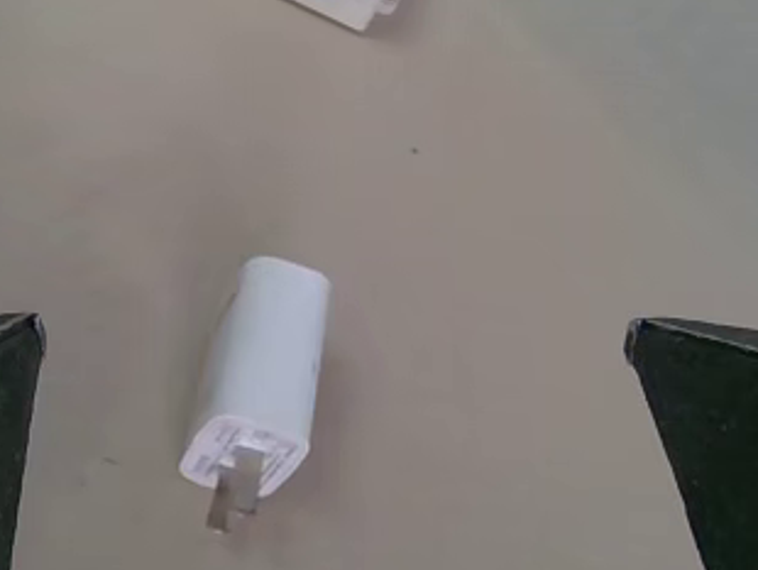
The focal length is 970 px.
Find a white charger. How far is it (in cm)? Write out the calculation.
Pixel: (267, 348)
Opposite edges: (228, 527), (292, 263)
Size in pixels = √((292 − 228)² + (527 − 263)²) = 272 px
Real size ≈ 6.6 cm
Depth = focal length × real size / size in pixels = 970 × 6.6 / 272 = 23.5 cm
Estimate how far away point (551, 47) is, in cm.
39.7
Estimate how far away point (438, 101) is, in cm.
35.3
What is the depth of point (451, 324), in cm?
29.5
